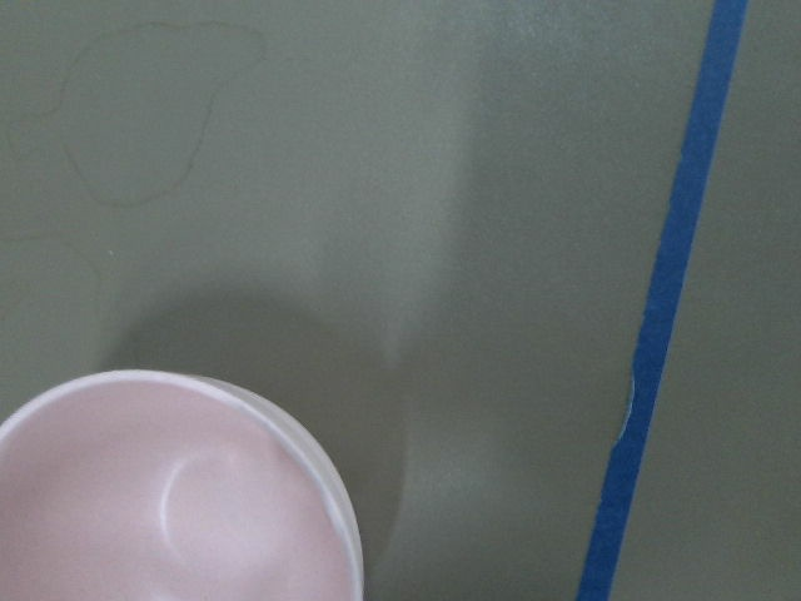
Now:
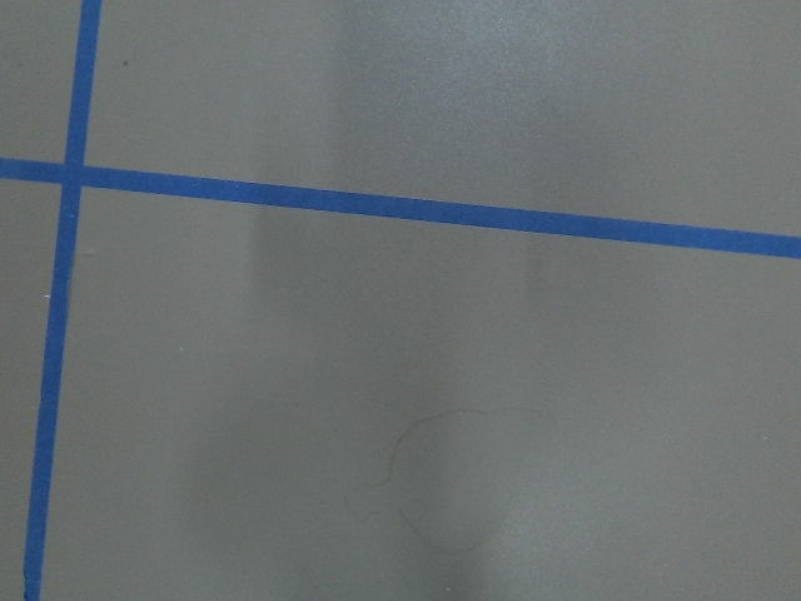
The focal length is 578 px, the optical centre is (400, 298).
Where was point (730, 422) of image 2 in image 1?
[495, 52]
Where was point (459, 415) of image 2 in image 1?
[150, 29]
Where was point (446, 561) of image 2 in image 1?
[114, 219]
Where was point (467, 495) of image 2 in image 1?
[148, 134]
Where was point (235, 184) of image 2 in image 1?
out of view
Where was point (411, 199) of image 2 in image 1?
out of view
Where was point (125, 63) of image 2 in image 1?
out of view
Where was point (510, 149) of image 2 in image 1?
out of view
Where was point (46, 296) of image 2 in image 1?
out of view
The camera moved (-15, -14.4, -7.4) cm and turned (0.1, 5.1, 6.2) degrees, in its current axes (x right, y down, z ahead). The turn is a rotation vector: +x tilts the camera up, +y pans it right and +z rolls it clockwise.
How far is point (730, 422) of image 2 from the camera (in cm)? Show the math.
Match in image 1: (495, 52)
Lens distortion: small
Corrected for the turn = (495, 52) rotated by (-0.1, -5.1, -6.2) degrees = (416, 49)
Shift in y = 49 - 422 = -373 px
Pixels from centre = 49 - 298 = -249 px
Depth = (focal length * move down - pixels from centre * move ahead) / shift = (578 * (-14.4) - (-249) * (-7.4)) / (-373) = (-8323.2 - 1842.6) / (-373) = -10165.8 / (-373) = 27.3 cm
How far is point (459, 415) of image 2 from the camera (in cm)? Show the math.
Match in image 1: (150, 29)
Lens distortion: small
Corrected for the turn = (150, 29) rotated by (-0.1, -5.1, -6.2) degrees = (57, 50)
Shift in x = 57 - 459 = -402 px
Pixels from centre = 57 - 400 = -343 px
Depth = (focal length * move right - pixels from centre * move ahead) / shift = (578 * (-15) - (-343) * (-7.4)) / (-402) = (-8670 - 2538.2) / (-402) = -11208.2 / (-402) = 27.9 cm
